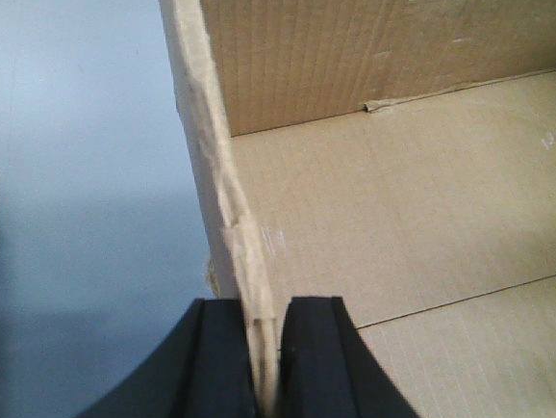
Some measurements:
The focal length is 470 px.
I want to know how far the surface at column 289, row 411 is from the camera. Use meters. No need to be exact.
0.08 m

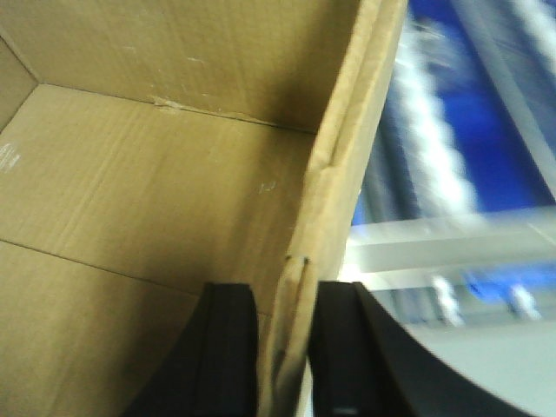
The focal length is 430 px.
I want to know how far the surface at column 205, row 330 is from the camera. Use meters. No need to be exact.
0.09 m

